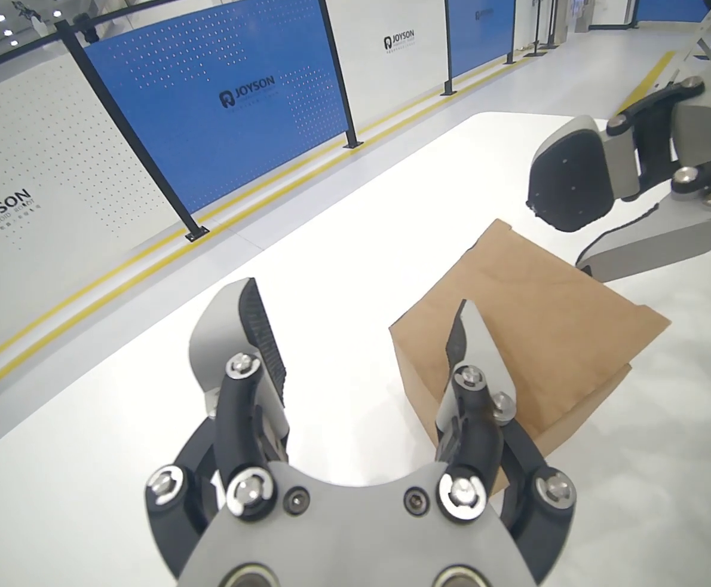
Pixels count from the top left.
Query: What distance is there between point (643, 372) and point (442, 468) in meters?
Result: 0.22
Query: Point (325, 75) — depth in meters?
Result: 2.02
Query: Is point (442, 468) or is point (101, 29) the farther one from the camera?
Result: point (101, 29)
